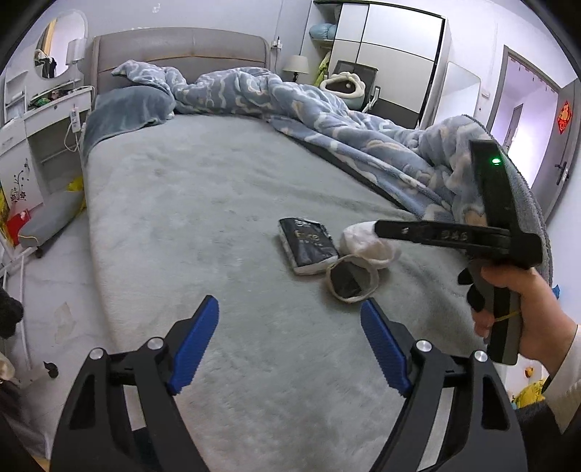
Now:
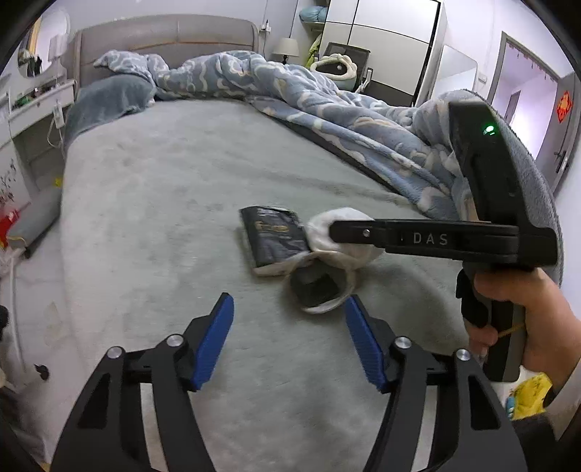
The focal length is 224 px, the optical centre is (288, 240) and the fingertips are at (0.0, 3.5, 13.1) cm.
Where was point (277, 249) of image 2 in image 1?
[313, 253]
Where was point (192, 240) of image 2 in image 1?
[236, 245]
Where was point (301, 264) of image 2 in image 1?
[336, 265]
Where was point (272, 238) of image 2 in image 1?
[309, 244]
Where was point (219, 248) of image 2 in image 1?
[261, 252]
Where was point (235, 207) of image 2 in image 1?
[271, 218]
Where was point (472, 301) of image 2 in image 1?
[475, 293]
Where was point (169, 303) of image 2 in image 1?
[222, 295]
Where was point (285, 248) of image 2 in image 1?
[319, 253]
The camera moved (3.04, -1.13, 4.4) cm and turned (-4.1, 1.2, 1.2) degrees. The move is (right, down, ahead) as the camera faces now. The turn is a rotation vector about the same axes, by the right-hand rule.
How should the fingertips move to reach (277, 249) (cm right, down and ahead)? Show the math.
Match in image 1: (313, 253)
Lens distortion: small
With the camera's turn undone = (313, 253) rotated by (4.1, -1.2, -1.2) degrees = (308, 236)
Disparity in x = 308 - 277 = 31 px
Pixels from centre = 308 - 288 = 20 px
Depth = (focal length · move right - pixels from centre · move ahead) / disparity = (224 · 3.04 - 20 · 4.4) / 31 = (680.96 - 88) / 31 = 592.96 / 31 = 19.1 cm
Right of the camera = (x - centre x) · depth / focal length = (277 - 288) · 19.1 / 224 = -0.9 cm
Down from the camera = (y - centre y) · depth / focal length = (249 - 240) · 19.1 / 224 = 0.8 cm
From the fingertips = (right, down, depth) - fingertips = (-0.9, 0.8, 19.1) - (0.0, 3.5, 13.1) = (-0.9, -2.7, 6.0) cm
Between the fingers? no
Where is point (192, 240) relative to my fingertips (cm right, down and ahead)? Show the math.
Match in image 1: (236, 245)
Lens distortion: too large to triangulate
Estimated depth ≈ 20.3 cm
Right of the camera ≈ -9.3 cm
Down from the camera ≈ 0.0 cm
From the fingertips = (right, down, depth) - fingertips = (-9.3, 0.0, 20.3) - (0.0, 3.5, 13.1) = (-9.3, -3.5, 7.2) cm
Between the fingers? no
